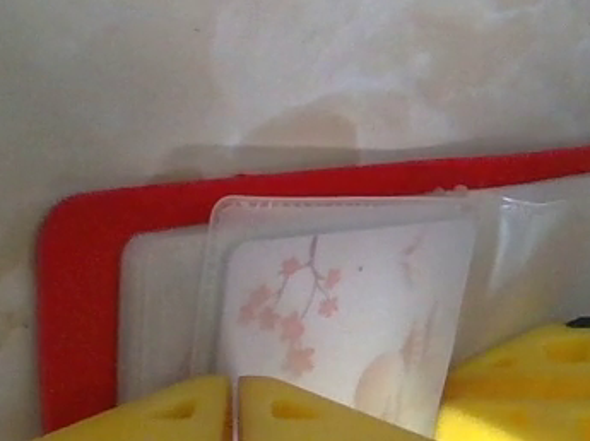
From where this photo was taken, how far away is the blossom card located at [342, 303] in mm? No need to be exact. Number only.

106

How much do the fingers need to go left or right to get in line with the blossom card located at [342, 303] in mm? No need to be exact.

right: 17

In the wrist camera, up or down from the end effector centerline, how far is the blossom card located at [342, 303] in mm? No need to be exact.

up: 6

